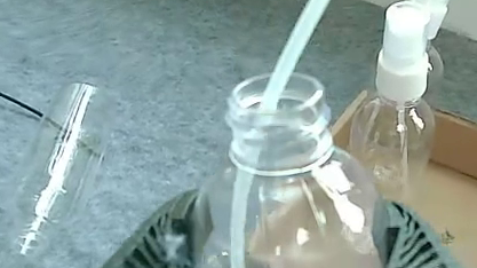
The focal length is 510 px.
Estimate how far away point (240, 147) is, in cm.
10.6
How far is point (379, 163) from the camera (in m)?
0.26
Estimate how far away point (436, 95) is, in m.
0.41
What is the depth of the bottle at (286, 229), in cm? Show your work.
True size ≈ 3.8 cm
Edges: (195, 229), (372, 229)
Size in pixels = 372 - 195 = 177 px
Depth = focal length * true size / size in pixels = 510 * 3.8 / 177 = 10.9 cm
